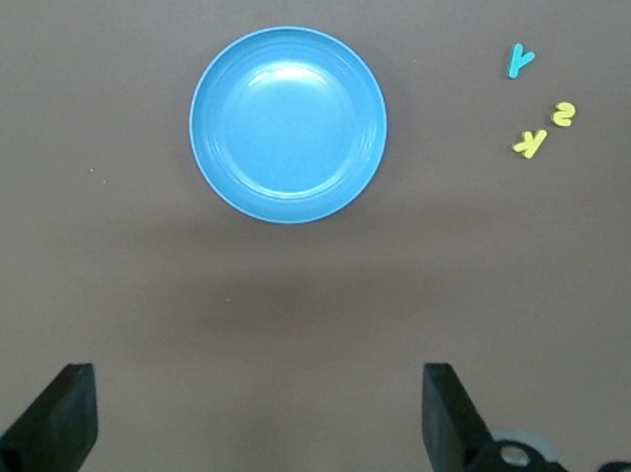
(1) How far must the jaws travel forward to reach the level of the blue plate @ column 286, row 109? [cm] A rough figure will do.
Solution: I'd say 41 centimeters.
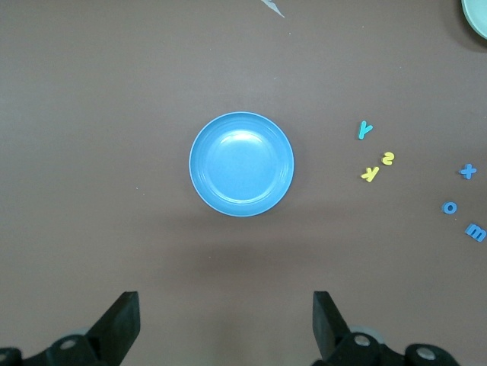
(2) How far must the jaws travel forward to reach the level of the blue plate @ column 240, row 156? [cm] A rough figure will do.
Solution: I'd say 41 centimeters.
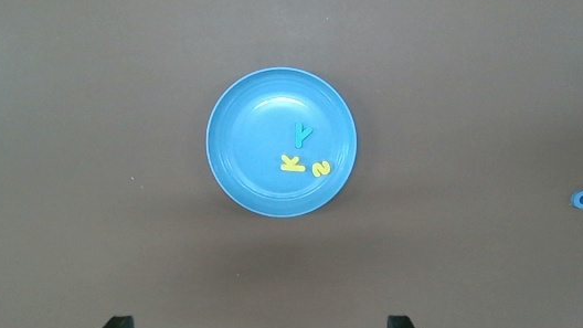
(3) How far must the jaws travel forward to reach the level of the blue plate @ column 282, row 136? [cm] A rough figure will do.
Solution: I'd say 42 centimeters.
